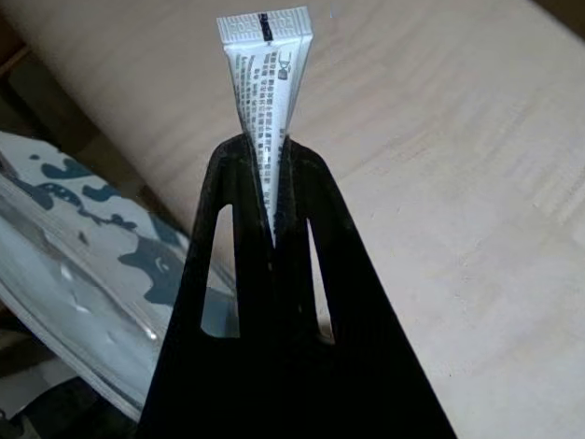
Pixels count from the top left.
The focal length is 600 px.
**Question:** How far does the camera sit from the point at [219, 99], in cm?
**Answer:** 31.5 centimetres

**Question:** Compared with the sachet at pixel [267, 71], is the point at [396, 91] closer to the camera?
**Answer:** No

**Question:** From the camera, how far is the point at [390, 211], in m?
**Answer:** 0.301 metres

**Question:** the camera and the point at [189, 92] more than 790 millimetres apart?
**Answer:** No

